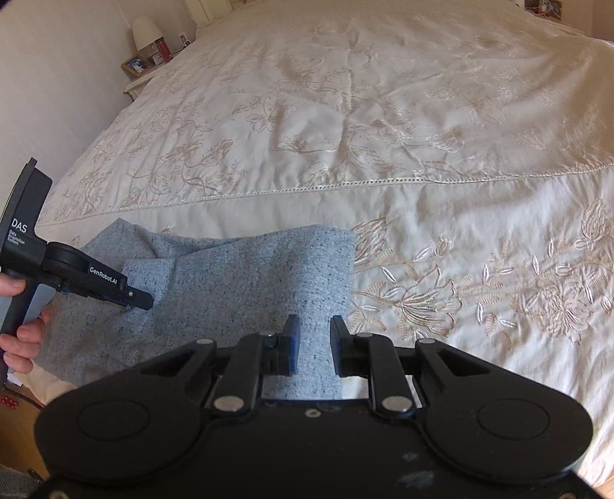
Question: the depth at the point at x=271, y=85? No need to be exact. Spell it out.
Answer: twenty inches

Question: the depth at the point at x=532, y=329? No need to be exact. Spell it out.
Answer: seven inches

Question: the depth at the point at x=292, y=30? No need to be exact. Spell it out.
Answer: thirty-one inches

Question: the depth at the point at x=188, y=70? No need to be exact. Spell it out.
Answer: thirty-two inches

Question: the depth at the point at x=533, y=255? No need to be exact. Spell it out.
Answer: eight inches

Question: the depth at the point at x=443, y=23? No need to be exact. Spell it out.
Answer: twenty-three inches

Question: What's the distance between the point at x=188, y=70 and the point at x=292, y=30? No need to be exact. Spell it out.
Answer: sixteen inches

